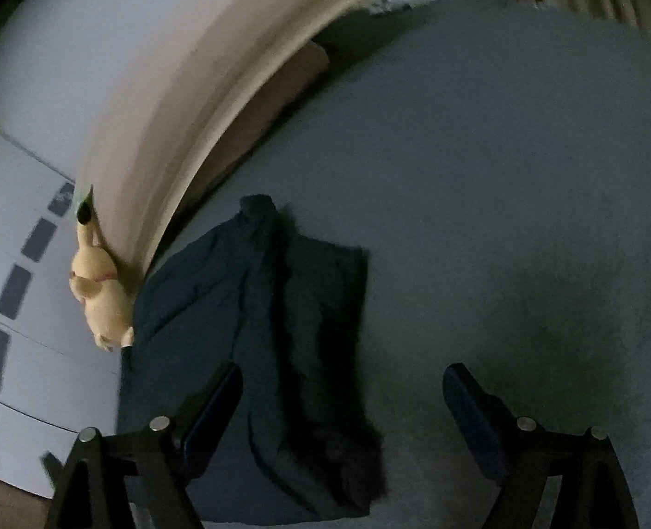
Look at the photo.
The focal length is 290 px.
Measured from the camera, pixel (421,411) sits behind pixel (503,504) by 0.08 m.
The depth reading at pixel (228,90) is 0.40 m.
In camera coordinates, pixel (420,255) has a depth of 0.16 m.
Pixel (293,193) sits 0.32 m from the camera.
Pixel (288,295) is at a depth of 0.20 m.
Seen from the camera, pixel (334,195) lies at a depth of 0.26 m.
